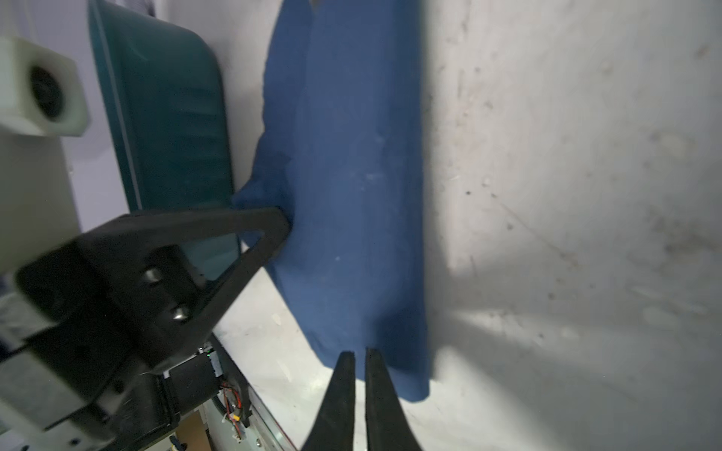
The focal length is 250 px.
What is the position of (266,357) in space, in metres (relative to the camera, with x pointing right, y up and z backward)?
(-0.089, -0.129, -0.248)

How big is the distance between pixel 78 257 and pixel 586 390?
176mm

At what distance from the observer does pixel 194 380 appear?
353mm

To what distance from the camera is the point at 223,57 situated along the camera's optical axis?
0.616 feet

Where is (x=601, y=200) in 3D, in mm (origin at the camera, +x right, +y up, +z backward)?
(57, 4, -59)

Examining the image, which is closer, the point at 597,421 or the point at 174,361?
the point at 597,421

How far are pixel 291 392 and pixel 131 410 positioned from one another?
0.23 meters

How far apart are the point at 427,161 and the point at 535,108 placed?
0.03 metres

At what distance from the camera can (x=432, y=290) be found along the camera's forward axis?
9.8 centimetres

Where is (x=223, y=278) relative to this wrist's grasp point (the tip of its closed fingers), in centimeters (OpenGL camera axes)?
(-6.9, 2.1, -3.7)

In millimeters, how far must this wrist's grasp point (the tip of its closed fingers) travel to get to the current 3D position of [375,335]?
21

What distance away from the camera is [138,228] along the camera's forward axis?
105mm

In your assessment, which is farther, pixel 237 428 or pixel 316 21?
pixel 237 428

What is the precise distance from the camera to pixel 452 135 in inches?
3.06

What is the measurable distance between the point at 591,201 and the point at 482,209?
2.5cm

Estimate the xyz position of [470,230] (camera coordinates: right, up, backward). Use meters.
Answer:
(0.037, -0.004, -0.082)

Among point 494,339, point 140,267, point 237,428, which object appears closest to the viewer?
point 494,339

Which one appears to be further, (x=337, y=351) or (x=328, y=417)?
(x=337, y=351)

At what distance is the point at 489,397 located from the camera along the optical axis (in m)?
0.09

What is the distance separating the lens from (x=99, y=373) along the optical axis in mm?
98

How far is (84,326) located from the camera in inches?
3.86

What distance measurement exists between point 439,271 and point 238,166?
0.18 m

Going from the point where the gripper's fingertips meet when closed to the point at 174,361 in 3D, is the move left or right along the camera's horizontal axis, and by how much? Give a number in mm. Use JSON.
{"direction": "left", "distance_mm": 84}

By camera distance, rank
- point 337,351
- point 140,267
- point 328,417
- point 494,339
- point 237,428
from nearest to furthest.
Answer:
point 328,417 < point 494,339 < point 140,267 < point 337,351 < point 237,428

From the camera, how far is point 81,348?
0.312 feet

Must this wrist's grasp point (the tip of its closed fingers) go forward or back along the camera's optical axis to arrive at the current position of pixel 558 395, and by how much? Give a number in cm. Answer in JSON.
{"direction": "back", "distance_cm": 2.0}

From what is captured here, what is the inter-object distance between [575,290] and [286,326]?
18.8 cm
